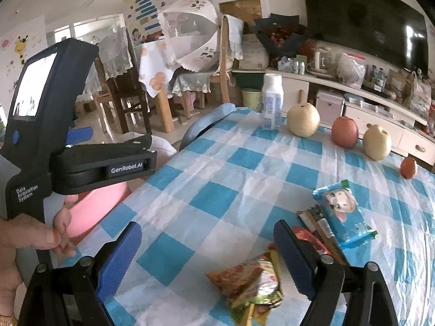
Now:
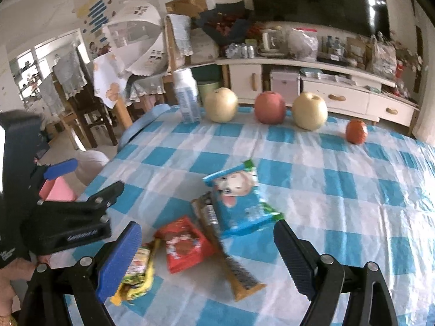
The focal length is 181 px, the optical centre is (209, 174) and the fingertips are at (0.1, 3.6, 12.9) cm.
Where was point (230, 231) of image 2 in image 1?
[345, 243]
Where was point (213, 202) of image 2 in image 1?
[325, 216]
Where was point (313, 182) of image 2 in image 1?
[385, 207]
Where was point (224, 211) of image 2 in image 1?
[340, 225]
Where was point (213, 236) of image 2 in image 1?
[334, 247]
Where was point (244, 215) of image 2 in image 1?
[355, 230]
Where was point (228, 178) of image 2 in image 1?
[336, 194]
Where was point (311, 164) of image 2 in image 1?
[381, 192]
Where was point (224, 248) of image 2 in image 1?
[346, 259]
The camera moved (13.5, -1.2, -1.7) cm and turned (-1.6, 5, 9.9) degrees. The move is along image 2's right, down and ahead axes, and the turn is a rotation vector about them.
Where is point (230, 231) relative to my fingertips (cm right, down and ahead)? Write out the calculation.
In image 1: (345, 243)
Lens distortion: too large to triangulate
Depth by eye: about 19.1 cm
Right of the camera: about 2.3 cm
Down from the camera: about 6.2 cm
From the fingertips = (right, down, depth) - fingertips = (2.3, 6.2, 19.1) - (0.1, 3.6, 12.9) = (2.2, 2.6, 6.2) cm
If I closed now, would that point be between the fingertips? no
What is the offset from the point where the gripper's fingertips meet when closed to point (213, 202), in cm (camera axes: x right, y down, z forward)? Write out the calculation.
In image 1: (325, 216)
Lens distortion: too large to triangulate
Depth by eye: about 22.5 cm
Right of the camera = (x - centre x) * depth / focal length = (213 - 209) * 22.5 / 181 = 0.5 cm
Down from the camera = (y - centre y) * depth / focal length = (202 - 174) * 22.5 / 181 = 3.5 cm
From the fingertips = (right, down, depth) - fingertips = (0.5, 3.5, 22.5) - (0.1, 3.6, 12.9) = (0.4, -0.1, 9.6) cm
If I closed now, would that point be between the fingertips? no
